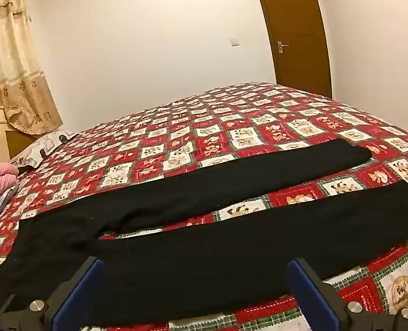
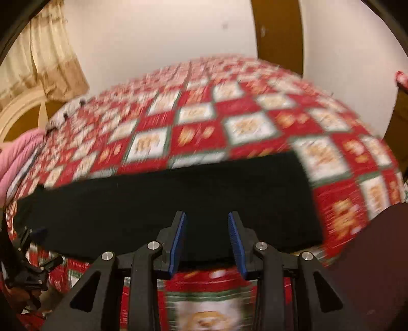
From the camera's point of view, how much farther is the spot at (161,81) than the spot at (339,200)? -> About 0.544 metres
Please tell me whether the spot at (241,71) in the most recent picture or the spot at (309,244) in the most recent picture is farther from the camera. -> The spot at (241,71) in the most recent picture
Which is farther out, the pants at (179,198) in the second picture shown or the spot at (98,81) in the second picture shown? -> The spot at (98,81) in the second picture shown
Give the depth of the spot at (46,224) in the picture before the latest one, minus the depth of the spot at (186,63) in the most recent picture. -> -0.685 metres
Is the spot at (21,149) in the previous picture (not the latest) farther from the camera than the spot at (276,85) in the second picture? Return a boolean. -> True
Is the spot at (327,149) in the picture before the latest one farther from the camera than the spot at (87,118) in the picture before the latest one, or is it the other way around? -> The spot at (87,118) in the picture before the latest one
